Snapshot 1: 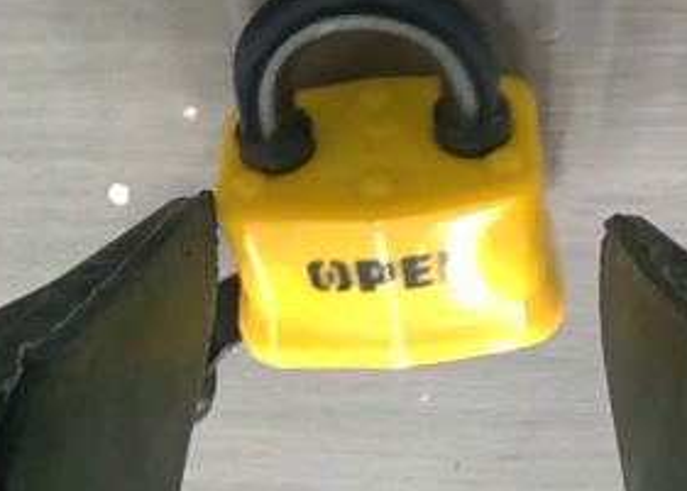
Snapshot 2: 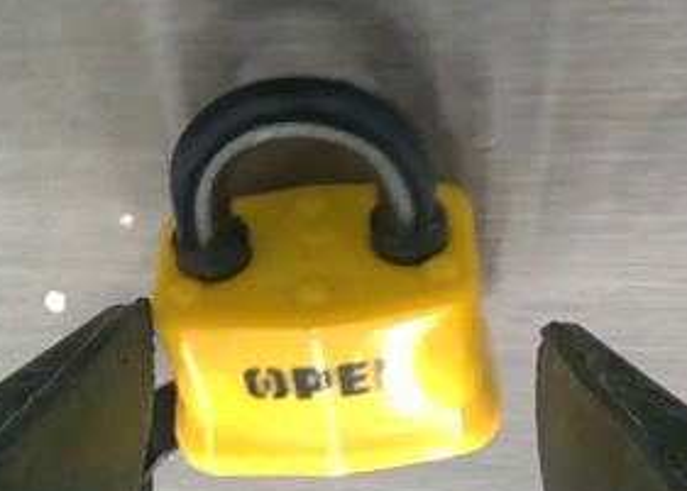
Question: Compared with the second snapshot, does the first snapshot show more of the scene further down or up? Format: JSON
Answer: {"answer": "down"}

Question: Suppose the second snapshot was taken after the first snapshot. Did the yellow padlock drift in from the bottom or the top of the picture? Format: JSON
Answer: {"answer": "the top"}

